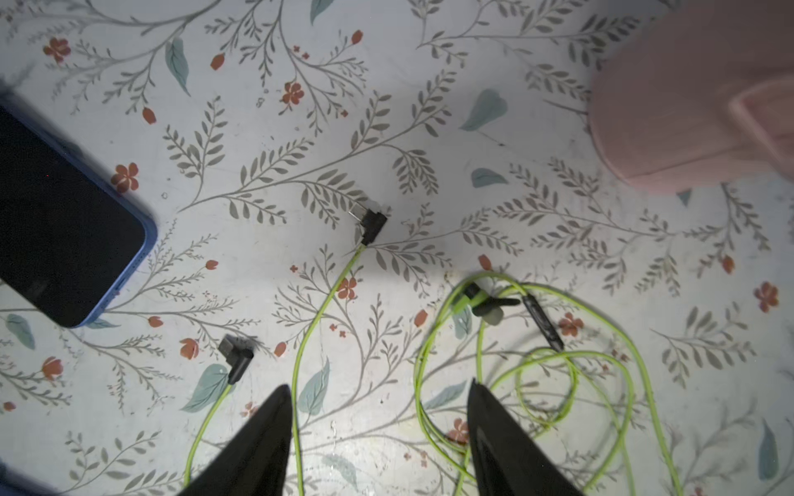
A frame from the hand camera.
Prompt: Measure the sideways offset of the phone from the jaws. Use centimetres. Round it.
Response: Left by 17 cm

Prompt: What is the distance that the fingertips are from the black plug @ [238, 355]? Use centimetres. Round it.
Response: 10 cm

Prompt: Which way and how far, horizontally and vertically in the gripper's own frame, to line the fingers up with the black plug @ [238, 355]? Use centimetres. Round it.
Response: Left by 8 cm / down by 3 cm

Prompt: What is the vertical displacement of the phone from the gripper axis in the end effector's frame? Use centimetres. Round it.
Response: Up by 2 cm

